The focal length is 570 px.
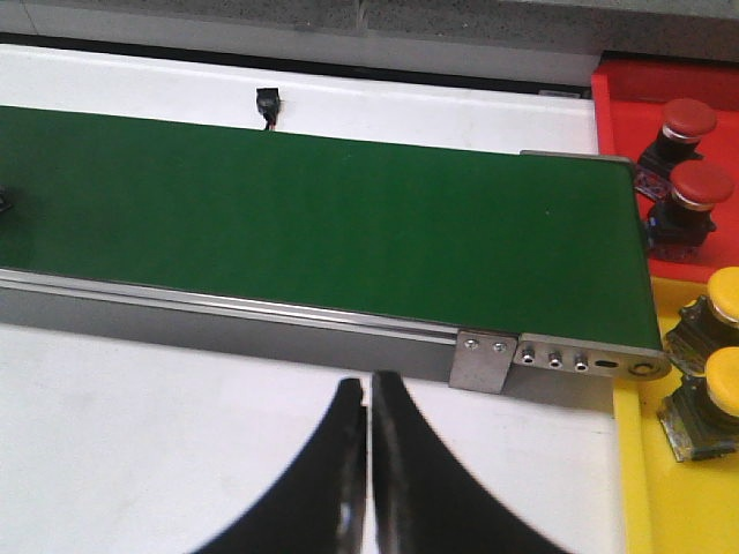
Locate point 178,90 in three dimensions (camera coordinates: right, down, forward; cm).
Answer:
(-18.7, -17.3, 57.1)

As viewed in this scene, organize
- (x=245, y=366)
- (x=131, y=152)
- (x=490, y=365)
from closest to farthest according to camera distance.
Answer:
(x=490, y=365), (x=245, y=366), (x=131, y=152)

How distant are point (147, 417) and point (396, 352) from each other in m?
0.164

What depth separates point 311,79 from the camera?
0.577 m

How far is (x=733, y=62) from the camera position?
1.617 feet

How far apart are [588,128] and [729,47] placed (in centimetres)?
12.4

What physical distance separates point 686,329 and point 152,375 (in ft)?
1.120

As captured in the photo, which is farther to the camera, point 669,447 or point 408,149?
point 408,149

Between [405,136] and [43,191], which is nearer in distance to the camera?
[43,191]

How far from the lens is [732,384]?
0.925ft

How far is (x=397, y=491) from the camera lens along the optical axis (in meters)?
0.073

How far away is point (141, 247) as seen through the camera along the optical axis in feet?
1.174

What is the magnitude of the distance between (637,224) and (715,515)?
172 millimetres

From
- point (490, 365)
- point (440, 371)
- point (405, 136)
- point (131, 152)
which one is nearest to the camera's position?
point (490, 365)

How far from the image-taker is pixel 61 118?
1.435ft

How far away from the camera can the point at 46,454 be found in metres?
0.350

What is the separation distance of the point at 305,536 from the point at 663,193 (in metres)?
0.464

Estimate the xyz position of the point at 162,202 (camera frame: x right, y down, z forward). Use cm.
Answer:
(-13.6, -4.1, 38.1)

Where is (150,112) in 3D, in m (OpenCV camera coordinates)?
(-0.207, -0.145, 0.551)

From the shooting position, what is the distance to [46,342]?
1.307ft

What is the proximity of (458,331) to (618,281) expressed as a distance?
0.329 feet

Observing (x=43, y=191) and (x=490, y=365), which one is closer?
(x=490, y=365)

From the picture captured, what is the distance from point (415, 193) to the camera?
380mm
